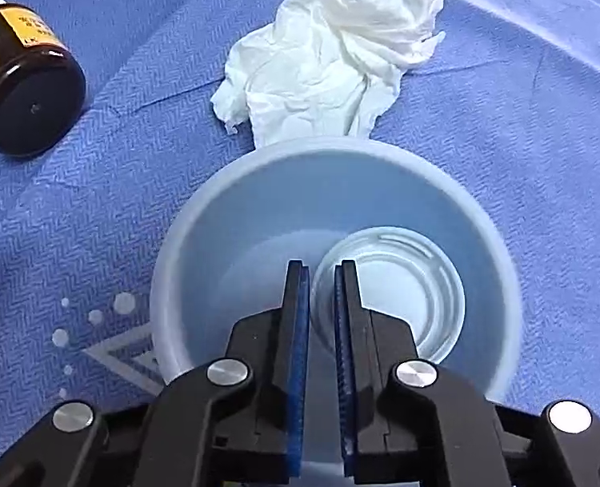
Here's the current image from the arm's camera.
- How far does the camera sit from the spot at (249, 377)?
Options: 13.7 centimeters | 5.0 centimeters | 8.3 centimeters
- 8.3 centimeters
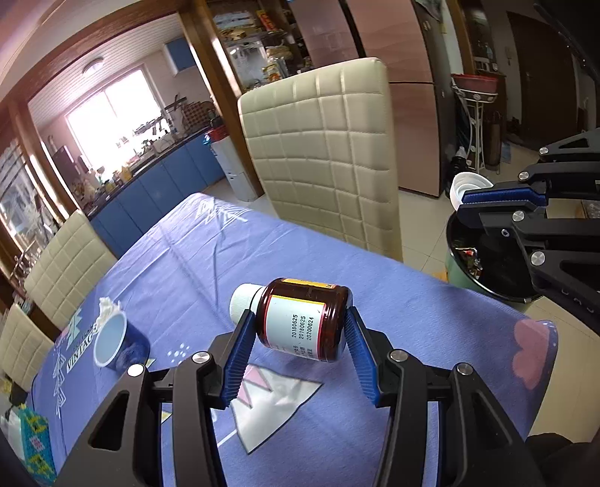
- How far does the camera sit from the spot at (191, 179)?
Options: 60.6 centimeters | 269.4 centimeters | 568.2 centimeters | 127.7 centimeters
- 269.4 centimeters
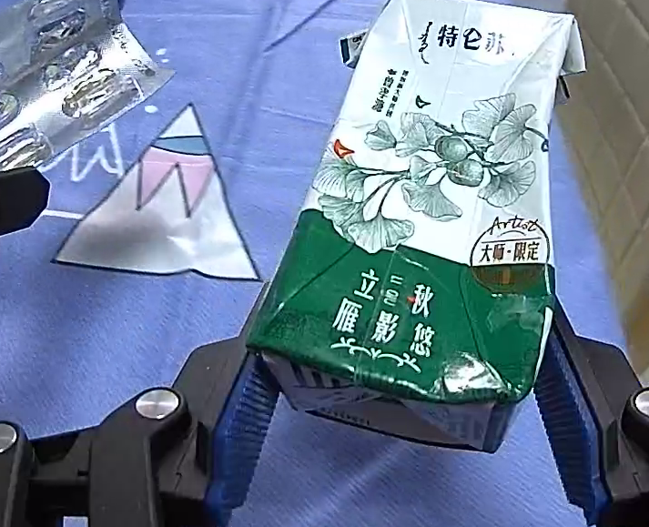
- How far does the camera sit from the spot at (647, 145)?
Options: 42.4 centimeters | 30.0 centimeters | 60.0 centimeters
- 42.4 centimeters
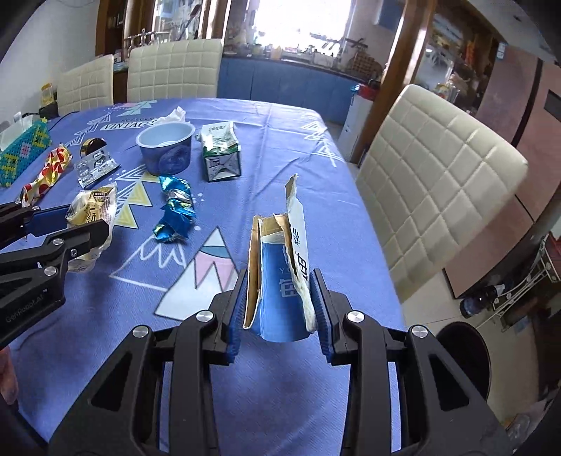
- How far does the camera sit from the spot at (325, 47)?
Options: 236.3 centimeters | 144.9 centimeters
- 236.3 centimeters
